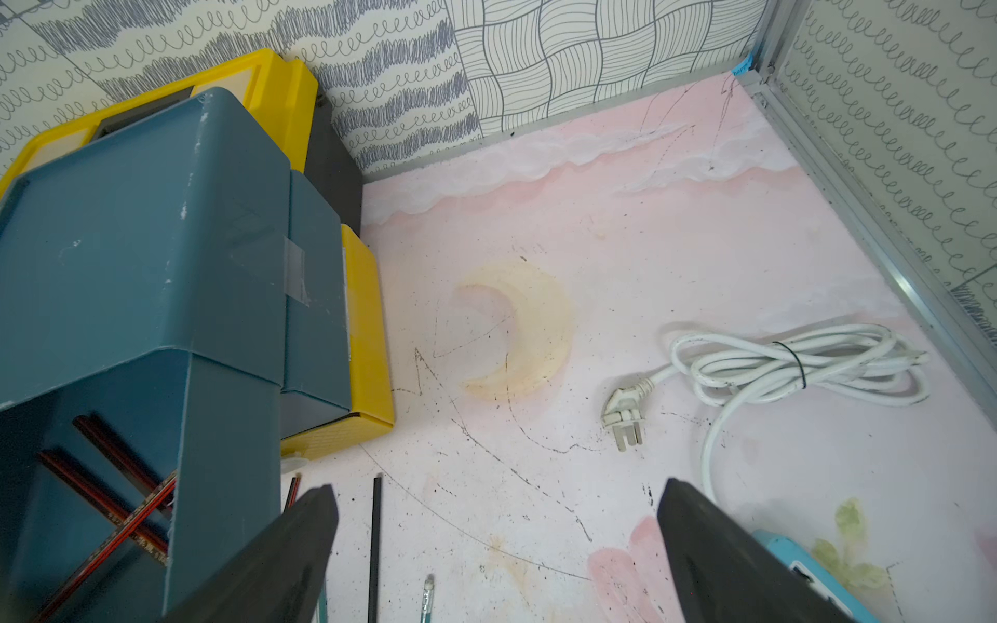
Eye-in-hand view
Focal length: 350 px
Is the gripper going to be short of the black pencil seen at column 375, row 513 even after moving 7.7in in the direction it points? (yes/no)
No
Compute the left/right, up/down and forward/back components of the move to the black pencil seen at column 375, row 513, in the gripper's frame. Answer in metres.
Left 0.111m, then down 0.216m, then forward 0.144m
